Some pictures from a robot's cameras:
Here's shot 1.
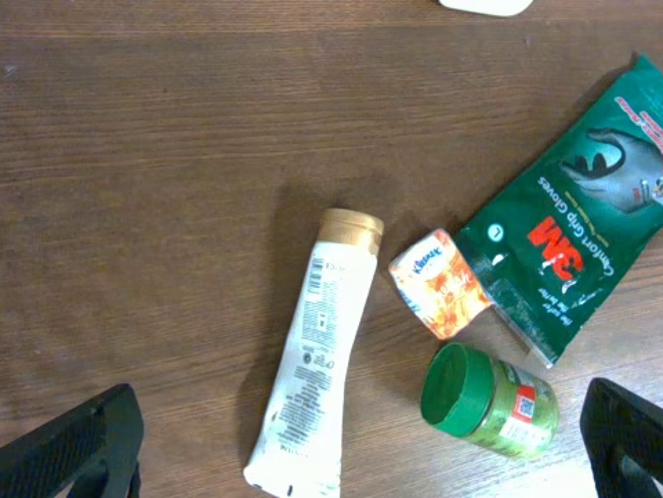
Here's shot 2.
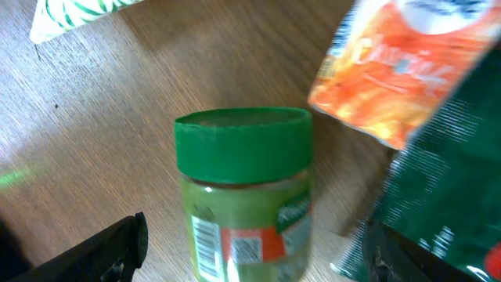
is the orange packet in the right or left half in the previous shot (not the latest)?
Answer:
Right
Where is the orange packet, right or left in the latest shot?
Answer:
Right
